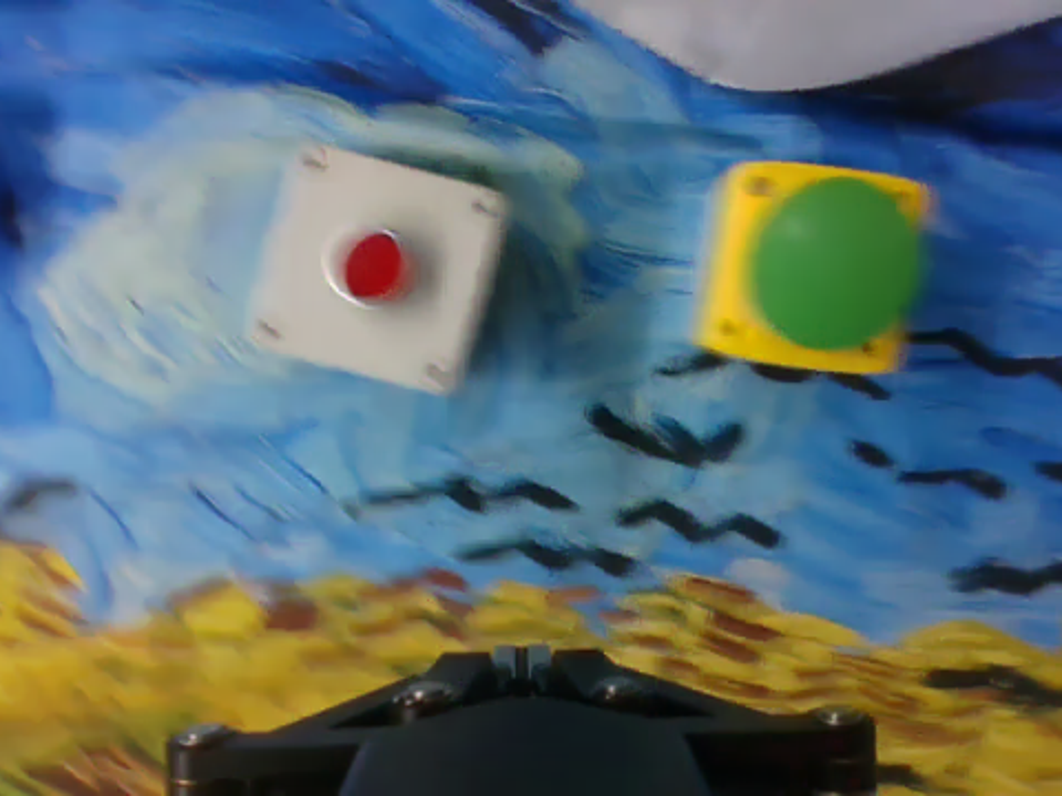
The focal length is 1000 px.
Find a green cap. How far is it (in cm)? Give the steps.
Position in the image: (835, 253)
Endpoints: (761, 314), (906, 218)
Size in pixels = sqrt((906 - 761)^2 + (314 - 218)^2) = 174 px
Actual size ≈ 6.0 cm
Depth = focal length * actual size / size in pixels = 1000 * 6.0 / 174 = 34.5 cm
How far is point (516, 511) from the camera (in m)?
0.44
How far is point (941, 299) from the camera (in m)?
0.44
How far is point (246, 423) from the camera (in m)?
0.43
